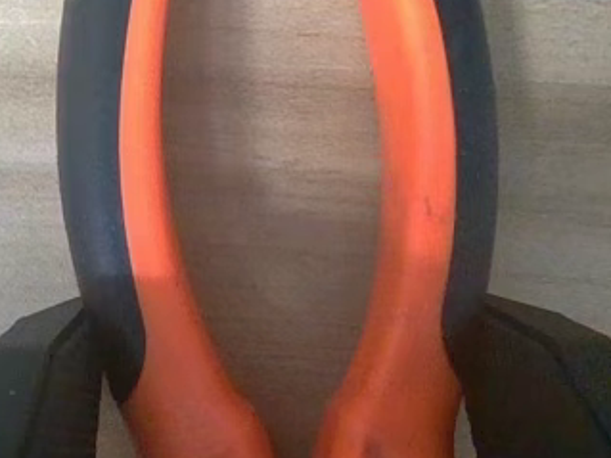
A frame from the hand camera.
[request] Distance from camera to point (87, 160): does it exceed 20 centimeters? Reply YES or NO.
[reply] NO.
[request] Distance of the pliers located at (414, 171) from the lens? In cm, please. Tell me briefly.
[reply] Looking through the camera, the pliers located at (414, 171) is about 8.9 centimeters away.
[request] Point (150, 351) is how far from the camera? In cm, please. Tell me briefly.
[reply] The camera is separated from point (150, 351) by 8.4 centimeters.
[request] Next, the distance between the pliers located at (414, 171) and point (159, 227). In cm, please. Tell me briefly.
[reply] Point (159, 227) lies at a distance from the pliers located at (414, 171) of about 3.0 centimeters.
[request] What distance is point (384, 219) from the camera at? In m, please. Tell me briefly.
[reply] Point (384, 219) has a depth from the camera of 0.095 meters.
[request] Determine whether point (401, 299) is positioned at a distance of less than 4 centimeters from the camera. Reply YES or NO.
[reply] NO.
